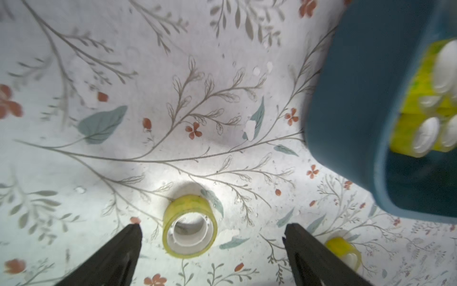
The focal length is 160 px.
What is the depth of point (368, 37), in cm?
9.2
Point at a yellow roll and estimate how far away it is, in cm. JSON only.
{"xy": [341, 248], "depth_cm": 19.1}
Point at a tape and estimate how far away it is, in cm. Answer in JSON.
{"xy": [189, 221], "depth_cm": 13.8}
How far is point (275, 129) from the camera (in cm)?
14.2
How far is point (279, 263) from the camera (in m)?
0.184
